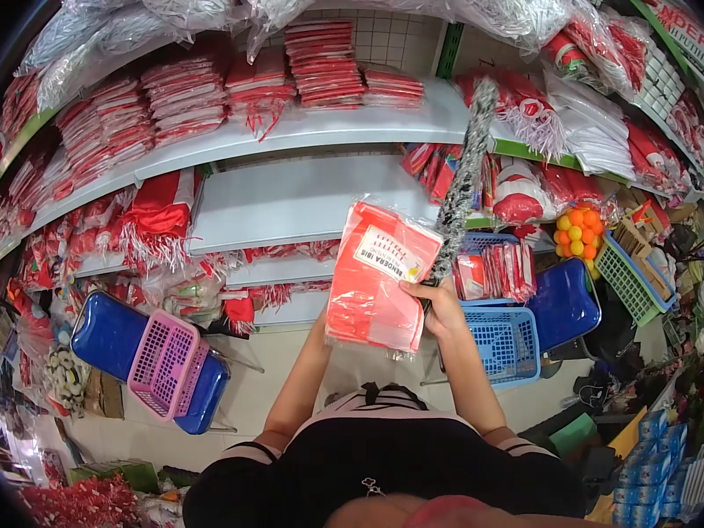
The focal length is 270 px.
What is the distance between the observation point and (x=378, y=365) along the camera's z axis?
1.379 m

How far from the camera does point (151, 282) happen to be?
106.2 centimetres

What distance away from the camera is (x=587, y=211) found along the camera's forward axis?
2.411 ft

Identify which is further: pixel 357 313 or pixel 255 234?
pixel 255 234

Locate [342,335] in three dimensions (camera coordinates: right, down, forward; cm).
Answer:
(-1.4, 10.2, 37.9)

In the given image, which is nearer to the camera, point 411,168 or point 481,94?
point 481,94

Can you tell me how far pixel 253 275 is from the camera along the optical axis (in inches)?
44.62

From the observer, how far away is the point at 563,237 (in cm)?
85.1

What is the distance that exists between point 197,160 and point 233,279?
2.293 feet

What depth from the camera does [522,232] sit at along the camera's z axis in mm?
1057

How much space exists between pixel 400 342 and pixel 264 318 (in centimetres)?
120.2

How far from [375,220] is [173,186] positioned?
0.733 m

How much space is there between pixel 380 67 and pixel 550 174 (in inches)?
29.81

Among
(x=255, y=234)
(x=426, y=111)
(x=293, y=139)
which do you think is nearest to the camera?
(x=293, y=139)

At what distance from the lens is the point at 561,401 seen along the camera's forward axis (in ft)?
3.833

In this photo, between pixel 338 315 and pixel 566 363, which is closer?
pixel 338 315

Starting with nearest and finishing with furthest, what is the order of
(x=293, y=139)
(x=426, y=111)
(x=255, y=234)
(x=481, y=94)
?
(x=481, y=94) < (x=293, y=139) < (x=426, y=111) < (x=255, y=234)

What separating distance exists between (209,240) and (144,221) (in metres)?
0.242

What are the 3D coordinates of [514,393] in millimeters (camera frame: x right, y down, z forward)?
(952, 770, 1252)

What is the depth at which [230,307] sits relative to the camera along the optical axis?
131.9 cm

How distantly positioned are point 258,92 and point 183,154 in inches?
8.64

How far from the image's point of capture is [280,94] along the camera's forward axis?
1.597 ft

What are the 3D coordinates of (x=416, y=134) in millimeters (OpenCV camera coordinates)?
(141, -287, 537)
